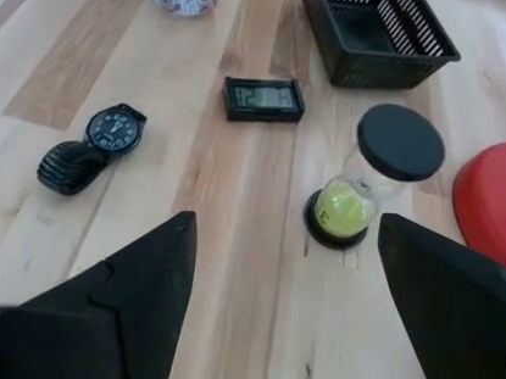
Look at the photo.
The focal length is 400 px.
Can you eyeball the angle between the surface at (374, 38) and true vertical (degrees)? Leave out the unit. 88
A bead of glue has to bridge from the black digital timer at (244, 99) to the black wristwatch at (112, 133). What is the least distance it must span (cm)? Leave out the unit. 6
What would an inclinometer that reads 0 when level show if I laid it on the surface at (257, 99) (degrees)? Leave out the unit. 2
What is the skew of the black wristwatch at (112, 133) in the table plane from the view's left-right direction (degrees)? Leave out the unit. 60
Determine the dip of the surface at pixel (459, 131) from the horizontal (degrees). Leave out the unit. 0
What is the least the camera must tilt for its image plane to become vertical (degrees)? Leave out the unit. 57
